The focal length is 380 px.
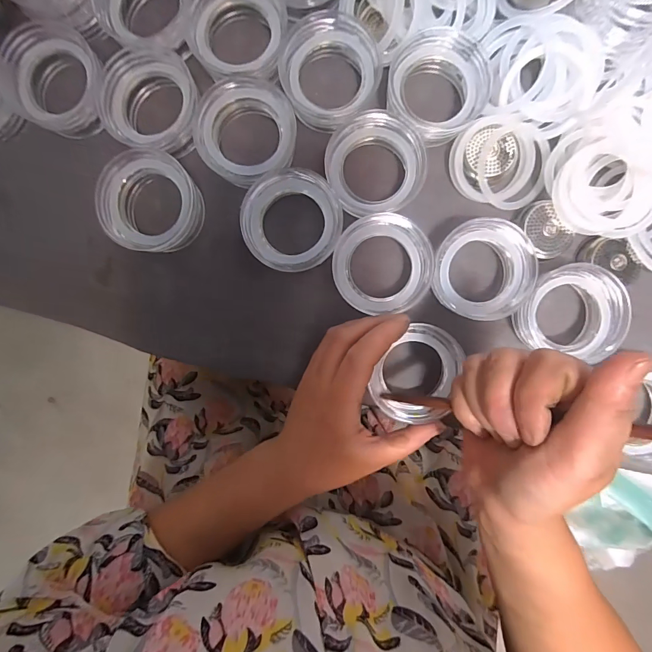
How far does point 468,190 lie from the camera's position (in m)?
0.280

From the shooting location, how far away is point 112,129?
0.268 metres

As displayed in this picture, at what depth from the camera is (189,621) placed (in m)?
0.203

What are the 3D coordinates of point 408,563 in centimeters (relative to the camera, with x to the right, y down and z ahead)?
(6.1, 17.5, 28.0)

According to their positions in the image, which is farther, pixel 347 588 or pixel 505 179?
pixel 505 179

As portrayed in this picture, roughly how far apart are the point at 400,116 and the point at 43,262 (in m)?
0.335

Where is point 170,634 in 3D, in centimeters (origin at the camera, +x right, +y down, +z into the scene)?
(-7.9, 15.8, 19.4)

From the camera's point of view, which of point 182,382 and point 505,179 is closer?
point 505,179

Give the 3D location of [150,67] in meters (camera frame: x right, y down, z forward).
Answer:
(-0.124, -0.182, 0.267)

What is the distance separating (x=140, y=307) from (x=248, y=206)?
0.386 ft

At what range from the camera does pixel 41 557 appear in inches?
10.43

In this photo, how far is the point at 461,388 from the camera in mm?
204

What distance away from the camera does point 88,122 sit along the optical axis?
0.281 metres

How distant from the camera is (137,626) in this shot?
8.43 inches

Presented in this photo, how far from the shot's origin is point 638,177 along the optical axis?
260 millimetres

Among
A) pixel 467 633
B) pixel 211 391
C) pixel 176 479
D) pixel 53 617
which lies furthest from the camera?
pixel 211 391

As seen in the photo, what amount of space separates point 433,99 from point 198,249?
0.699ft

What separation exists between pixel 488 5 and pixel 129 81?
0.262m

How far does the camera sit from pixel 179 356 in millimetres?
298

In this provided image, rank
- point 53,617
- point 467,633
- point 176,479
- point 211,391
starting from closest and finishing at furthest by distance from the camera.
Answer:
point 53,617 → point 467,633 → point 176,479 → point 211,391

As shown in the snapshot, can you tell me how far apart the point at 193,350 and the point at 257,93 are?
193mm

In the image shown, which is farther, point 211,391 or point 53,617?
point 211,391

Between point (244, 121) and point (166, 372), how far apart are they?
296 mm
